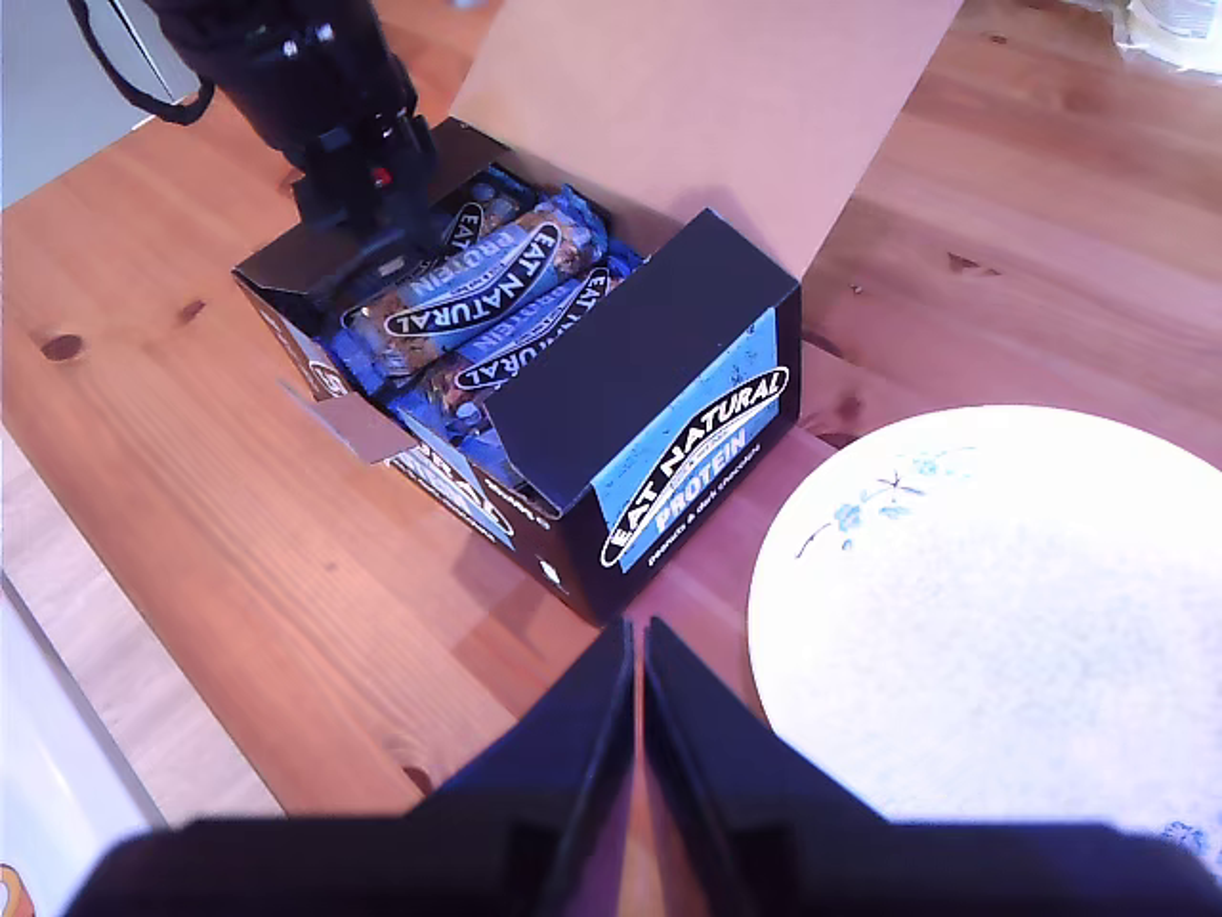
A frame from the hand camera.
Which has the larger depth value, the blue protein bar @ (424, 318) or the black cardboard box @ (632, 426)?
the blue protein bar
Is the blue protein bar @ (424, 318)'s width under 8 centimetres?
yes
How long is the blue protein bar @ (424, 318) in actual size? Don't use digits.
fourteen centimetres
